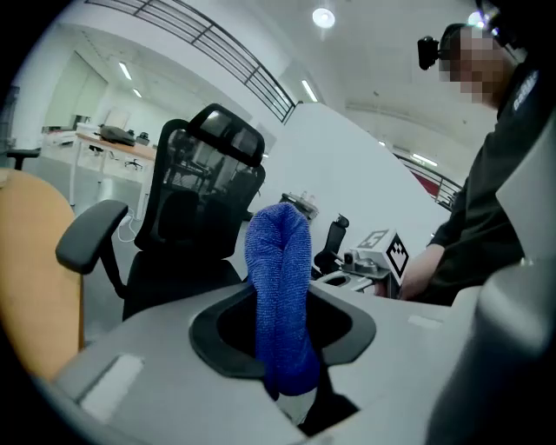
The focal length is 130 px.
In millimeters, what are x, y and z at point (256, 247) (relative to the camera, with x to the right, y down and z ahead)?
(-18, 23, 101)

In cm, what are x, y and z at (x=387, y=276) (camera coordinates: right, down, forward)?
(14.8, 8.0, 14.0)

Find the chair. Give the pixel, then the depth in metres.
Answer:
[205, 209], 0.541 metres

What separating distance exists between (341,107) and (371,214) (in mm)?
5213

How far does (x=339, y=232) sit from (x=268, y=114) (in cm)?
324.6

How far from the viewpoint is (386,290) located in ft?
0.459

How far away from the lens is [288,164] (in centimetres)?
290.6

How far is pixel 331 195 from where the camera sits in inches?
88.96

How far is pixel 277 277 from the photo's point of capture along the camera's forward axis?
0.314 ft

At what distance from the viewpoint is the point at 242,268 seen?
1499mm

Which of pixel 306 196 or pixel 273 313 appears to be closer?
pixel 273 313

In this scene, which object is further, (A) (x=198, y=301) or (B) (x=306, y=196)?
(B) (x=306, y=196)

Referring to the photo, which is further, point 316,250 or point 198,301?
point 316,250

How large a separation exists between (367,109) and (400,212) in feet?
16.131

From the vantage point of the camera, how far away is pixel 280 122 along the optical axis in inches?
123.11

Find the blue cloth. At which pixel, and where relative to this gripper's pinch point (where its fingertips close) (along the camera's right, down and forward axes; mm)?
(278, 295), offset (-9, 5, -19)

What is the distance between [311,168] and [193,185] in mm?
2477

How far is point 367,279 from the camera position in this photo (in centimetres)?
15.5

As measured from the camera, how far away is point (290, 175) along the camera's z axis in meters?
2.832
